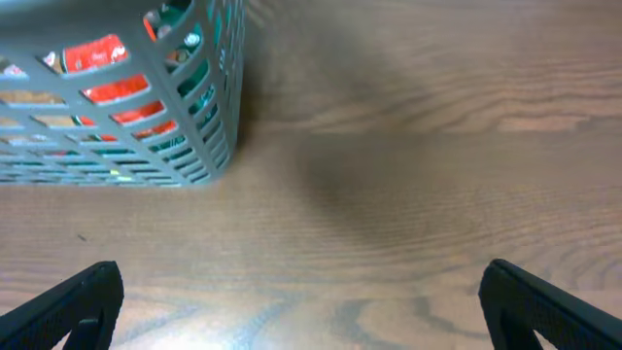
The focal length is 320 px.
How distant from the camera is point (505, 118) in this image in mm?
382

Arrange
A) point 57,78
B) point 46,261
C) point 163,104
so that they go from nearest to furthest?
point 57,78 → point 163,104 → point 46,261

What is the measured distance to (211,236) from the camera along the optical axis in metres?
0.32

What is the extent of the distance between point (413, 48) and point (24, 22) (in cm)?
40.9

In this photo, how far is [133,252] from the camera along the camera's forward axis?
0.31 m

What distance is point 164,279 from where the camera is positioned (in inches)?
11.98

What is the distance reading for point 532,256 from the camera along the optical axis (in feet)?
1.07

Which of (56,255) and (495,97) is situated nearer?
(56,255)

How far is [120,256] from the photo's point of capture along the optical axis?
310 mm

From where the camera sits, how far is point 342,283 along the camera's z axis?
310 mm

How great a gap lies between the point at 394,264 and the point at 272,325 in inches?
5.19

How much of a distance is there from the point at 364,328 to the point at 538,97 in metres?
0.35

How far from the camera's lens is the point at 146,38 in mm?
116

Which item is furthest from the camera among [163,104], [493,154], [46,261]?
[493,154]

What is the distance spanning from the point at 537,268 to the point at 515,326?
304 mm

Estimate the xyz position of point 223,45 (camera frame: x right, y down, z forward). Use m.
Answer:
(-0.053, -0.080, 0.197)

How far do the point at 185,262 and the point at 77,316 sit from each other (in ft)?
0.82

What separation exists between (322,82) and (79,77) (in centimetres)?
30.0

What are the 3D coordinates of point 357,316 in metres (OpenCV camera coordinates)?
(0.047, 0.136, 0.300)

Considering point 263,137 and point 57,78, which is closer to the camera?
point 57,78

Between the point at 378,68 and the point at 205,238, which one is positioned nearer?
the point at 205,238

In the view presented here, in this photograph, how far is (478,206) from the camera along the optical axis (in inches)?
13.46

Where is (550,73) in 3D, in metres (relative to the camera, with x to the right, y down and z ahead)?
(0.317, -0.131, 0.408)
